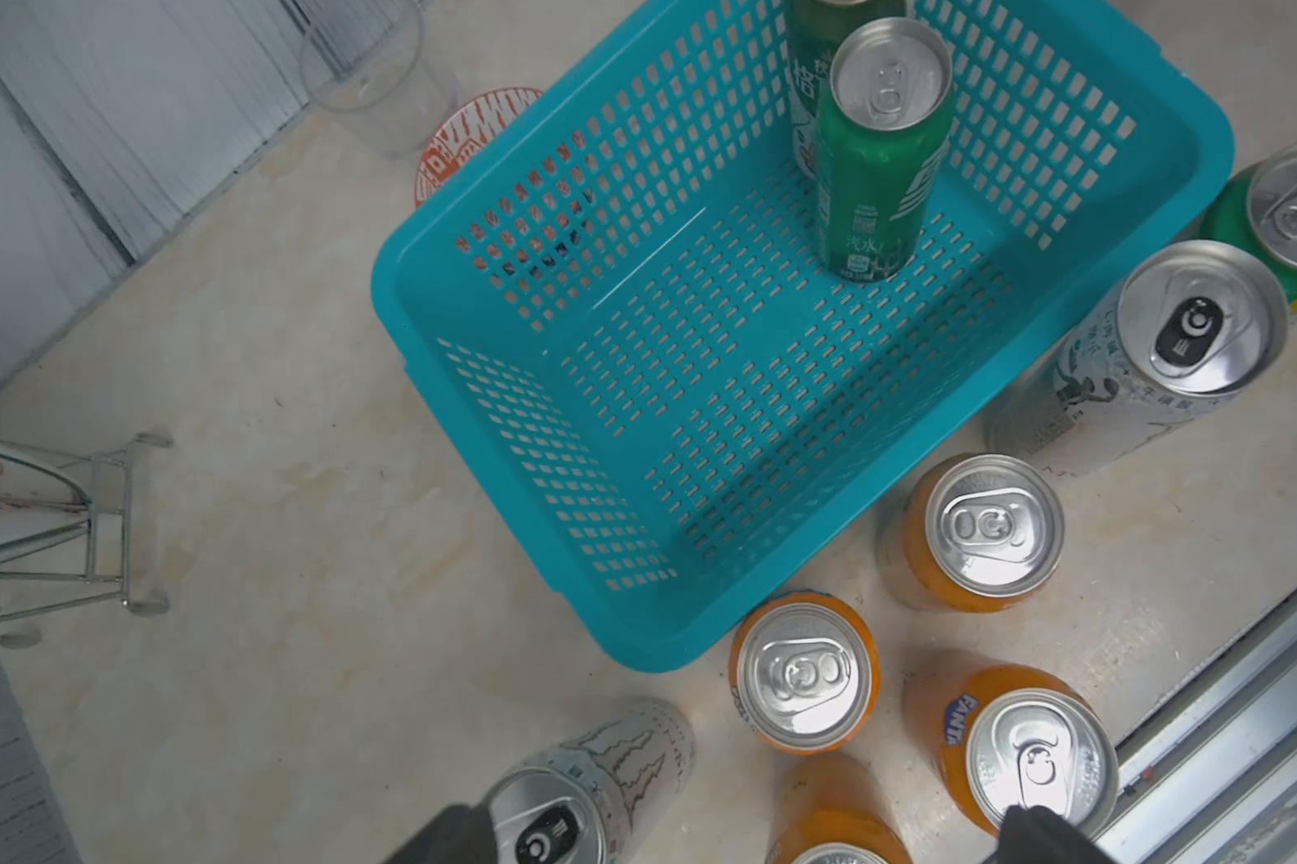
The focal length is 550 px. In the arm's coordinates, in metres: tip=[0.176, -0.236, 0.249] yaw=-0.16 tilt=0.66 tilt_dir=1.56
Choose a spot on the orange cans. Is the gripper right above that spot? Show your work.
Orange cans: pixel (806, 674)
Going straight down, the gripper lands at: (764, 699)
Gap right in the picture ≈ 0.017 m
Gap up in the picture ≈ 0.010 m
Picture right, in the arm's axes = (cos(yaw), sin(yaw)) = (cos(-0.16), sin(-0.16)) = (0.987, -0.159)
Picture up, in the arm's axes = (-sin(yaw), cos(yaw)) = (0.159, 0.987)
Move = gap right × picture right + gap up × picture up = 0.017 × (0.987, -0.159) + 0.010 × (0.159, 0.987) = (0.018, 0.007) m
New position = tip + move = (0.176, -0.236) + (0.018, 0.007) = (0.194, -0.229) m
Distance to move = √(0.018² + 0.007²) = 0.019 m
Lined up (within 0.02 m)? 0.019 < 0.02, so yes
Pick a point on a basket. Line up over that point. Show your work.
Basket: pixel (511, 425)
Going straight down, the gripper lands at: (764, 699)
Gap right in the picture ≈ -0.136 m
Gap up in the picture ≈ 0.125 m
Picture right, in the arm's axes = (cos(yaw), sin(yaw)) = (cos(-0.16), sin(-0.16)) = (0.987, -0.159)
Picture up, in the arm's axes = (-sin(yaw), cos(yaw)) = (0.159, 0.987)
Move = gap right × picture right + gap up × picture up = -0.136 × (0.987, -0.159) + 0.125 × (0.159, 0.987) = (-0.114, 0.145) m
New position = tip + move = (0.176, -0.236) + (-0.114, 0.145) = (0.062, -0.091) m
Distance to move = √((-0.114)² + 0.145²) = 0.184 m
Lined up to begin with (within 0.02 m)? 0.184 ≥ 0.02, so no
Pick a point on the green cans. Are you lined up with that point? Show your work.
Green cans: pixel (875, 159)
Going straight down, the gripper lands at: (764, 699)
Gap right in the picture ≈ 0.055 m
Gap up in the picture ≈ 0.224 m
Picture right, in the arm's axes = (cos(yaw), sin(yaw)) = (cos(-0.16), sin(-0.16)) = (0.987, -0.159)
Picture up, in the arm's axes = (-sin(yaw), cos(yaw)) = (0.159, 0.987)
Move = gap right × picture right + gap up × picture up = 0.055 × (0.987, -0.159) + 0.224 × (0.159, 0.987) = (0.090, 0.212) m
New position = tip + move = (0.176, -0.236) + (0.090, 0.212) = (0.266, -0.024) m
Distance to move = √(0.090² + 0.212²) = 0.230 m
Lined up (within 0.02 m)? 0.230 ≥ 0.02, so no
